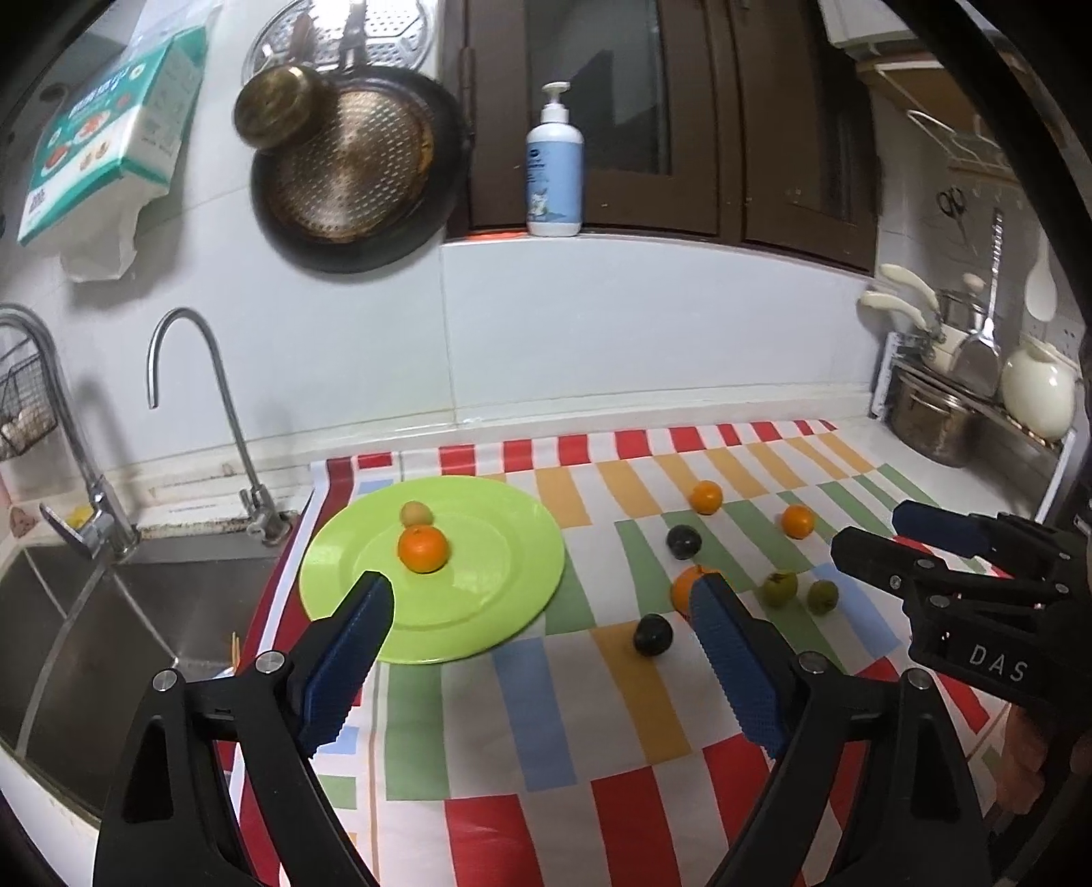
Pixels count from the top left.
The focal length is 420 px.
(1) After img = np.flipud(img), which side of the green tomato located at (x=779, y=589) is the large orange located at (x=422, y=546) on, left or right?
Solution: Left.
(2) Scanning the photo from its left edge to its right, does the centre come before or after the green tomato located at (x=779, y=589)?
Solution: Before.
